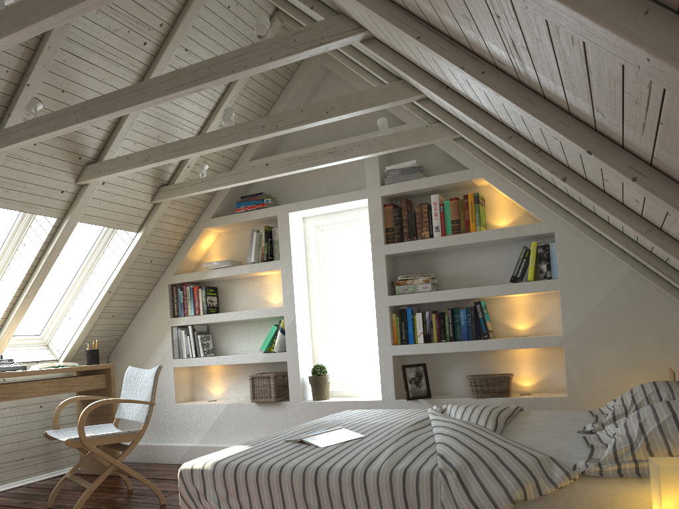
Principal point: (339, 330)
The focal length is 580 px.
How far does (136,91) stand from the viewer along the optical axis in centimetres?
238

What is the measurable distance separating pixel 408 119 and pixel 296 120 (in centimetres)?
119

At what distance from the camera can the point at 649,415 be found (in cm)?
172

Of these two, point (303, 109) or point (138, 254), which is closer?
point (303, 109)

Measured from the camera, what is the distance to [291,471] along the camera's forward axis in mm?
1941

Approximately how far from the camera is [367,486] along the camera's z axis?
1.81 meters

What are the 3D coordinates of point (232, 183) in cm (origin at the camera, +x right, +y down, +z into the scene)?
(-67, -92, 364)

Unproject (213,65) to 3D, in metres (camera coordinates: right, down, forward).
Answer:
(-0.48, -1.00, 2.21)

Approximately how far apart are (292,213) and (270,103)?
0.78 meters

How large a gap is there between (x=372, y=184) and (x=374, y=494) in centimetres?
248

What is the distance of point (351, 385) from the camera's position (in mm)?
4207

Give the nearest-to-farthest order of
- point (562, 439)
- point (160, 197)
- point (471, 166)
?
point (562, 439) < point (471, 166) < point (160, 197)

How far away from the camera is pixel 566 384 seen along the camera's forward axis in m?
3.30

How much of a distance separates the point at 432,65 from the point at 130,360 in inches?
148

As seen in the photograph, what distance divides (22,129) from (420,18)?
7.12 ft

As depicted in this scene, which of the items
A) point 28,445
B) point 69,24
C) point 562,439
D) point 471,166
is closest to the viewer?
point 562,439

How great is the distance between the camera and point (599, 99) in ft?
3.10

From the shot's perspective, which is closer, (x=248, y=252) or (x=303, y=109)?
(x=303, y=109)

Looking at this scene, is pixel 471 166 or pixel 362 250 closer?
pixel 471 166

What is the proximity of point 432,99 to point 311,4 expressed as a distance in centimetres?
64

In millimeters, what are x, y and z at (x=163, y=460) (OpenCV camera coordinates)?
(-1363, 1012, 4515)

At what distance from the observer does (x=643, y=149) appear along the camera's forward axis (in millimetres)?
1033

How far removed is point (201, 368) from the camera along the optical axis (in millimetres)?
4689
